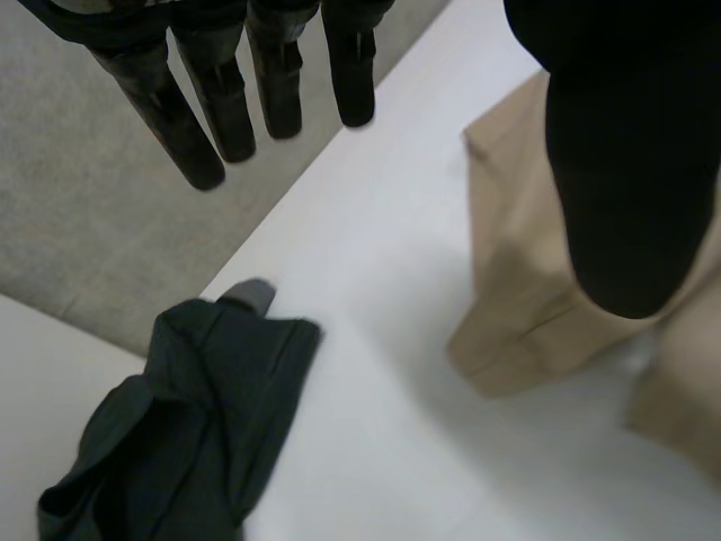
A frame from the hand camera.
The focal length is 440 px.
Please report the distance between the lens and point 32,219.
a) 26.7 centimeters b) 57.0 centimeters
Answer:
b) 57.0 centimeters
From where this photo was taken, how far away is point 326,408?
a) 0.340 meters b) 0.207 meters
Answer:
a) 0.340 meters
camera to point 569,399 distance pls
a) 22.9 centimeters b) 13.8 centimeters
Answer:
a) 22.9 centimeters
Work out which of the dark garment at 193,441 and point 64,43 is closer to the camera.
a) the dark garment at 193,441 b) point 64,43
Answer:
a) the dark garment at 193,441
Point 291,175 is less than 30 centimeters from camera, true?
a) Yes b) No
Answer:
b) No
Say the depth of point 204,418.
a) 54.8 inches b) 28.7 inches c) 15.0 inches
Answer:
c) 15.0 inches
